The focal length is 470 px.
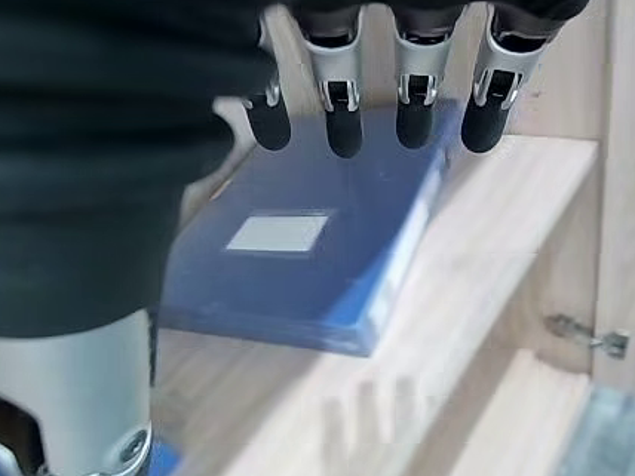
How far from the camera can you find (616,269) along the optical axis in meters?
0.51

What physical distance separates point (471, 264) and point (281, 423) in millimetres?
199

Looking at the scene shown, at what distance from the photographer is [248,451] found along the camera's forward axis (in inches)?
12.61

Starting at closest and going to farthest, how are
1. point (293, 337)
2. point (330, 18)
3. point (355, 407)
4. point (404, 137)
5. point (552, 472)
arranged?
point (330, 18)
point (404, 137)
point (355, 407)
point (293, 337)
point (552, 472)

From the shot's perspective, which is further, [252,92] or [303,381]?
[303,381]

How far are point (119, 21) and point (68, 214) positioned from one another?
2.1 centimetres

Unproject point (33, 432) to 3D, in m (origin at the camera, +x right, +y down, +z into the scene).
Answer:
(-0.038, 0.026, 0.061)

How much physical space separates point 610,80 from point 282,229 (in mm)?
313

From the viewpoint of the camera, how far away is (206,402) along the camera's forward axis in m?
0.36

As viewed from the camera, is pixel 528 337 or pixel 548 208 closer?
pixel 548 208

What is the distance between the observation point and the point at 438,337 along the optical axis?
34.6cm

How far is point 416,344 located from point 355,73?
0.24m

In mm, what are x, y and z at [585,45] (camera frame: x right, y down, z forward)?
(225, -162, 390)

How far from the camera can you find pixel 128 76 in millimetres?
49

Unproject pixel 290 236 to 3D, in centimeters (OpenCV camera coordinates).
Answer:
(-2.5, -0.1, 42.4)

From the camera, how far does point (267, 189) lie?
48.7 centimetres

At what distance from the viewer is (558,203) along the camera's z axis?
41.1 centimetres

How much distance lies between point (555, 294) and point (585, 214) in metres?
0.14

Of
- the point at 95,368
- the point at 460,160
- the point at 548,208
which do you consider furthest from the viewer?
the point at 460,160

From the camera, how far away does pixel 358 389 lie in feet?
1.09

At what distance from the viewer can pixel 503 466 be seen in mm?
599

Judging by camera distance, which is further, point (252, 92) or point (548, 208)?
point (548, 208)

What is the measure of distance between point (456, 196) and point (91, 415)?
42.6 centimetres
